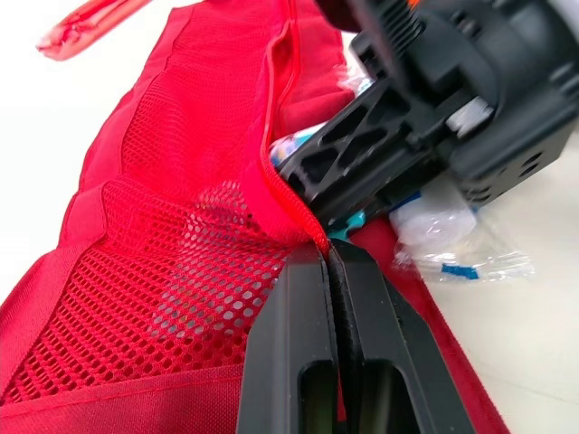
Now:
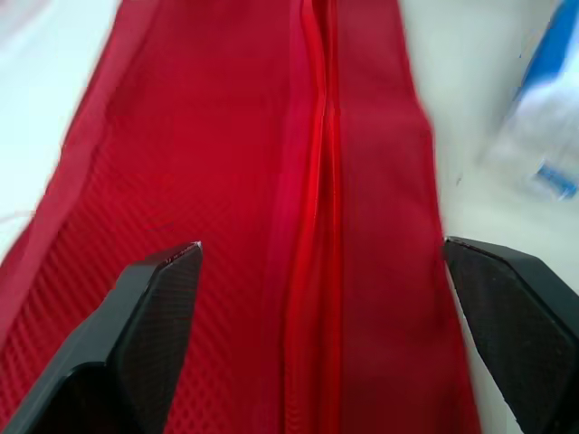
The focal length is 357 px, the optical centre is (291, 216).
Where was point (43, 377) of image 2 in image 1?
on the gripper
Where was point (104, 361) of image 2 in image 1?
on the gripper
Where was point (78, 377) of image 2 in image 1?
on the gripper
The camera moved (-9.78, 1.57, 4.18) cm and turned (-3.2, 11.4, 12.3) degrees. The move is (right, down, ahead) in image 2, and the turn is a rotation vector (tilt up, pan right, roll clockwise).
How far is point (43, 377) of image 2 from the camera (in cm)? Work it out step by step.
Match in image 1: it moves with the camera, so can't triangulate
Depth by eye ≈ 5.3 cm
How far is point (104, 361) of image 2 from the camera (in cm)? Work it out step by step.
Match in image 1: it moves with the camera, so can't triangulate
Depth by eye ≈ 5.4 cm
